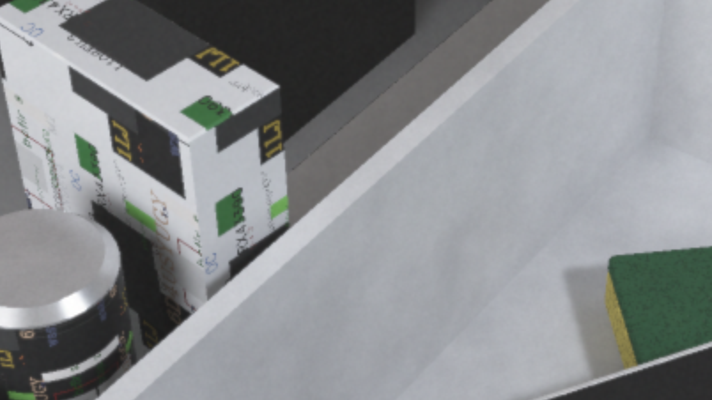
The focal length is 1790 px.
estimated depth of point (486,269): 28.0 inches
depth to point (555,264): 29.2 inches
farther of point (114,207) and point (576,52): Point (576,52)
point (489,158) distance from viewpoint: 26.5 inches
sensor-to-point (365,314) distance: 25.1 inches
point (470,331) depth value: 28.1 inches
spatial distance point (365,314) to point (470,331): 3.5 inches
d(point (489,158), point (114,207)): 5.9 inches
